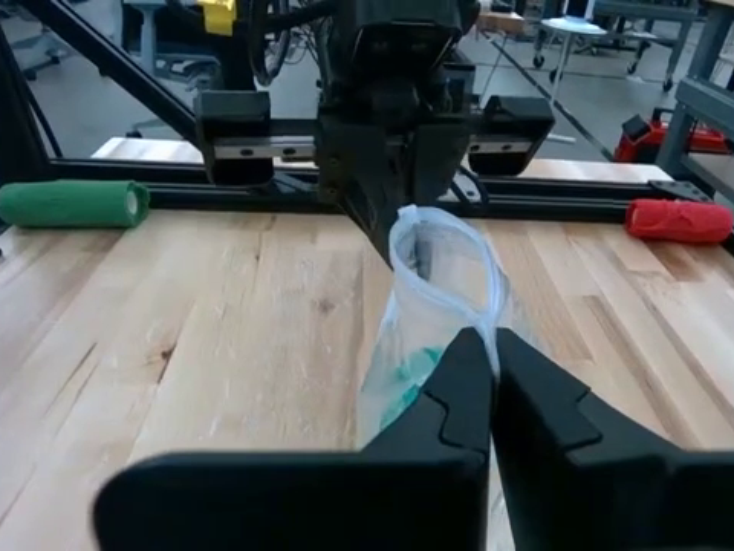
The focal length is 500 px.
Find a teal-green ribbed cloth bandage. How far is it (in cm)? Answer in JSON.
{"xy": [63, 204], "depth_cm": 44.4}
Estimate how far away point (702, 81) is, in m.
1.694
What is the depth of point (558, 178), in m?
0.673
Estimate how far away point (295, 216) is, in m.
0.519
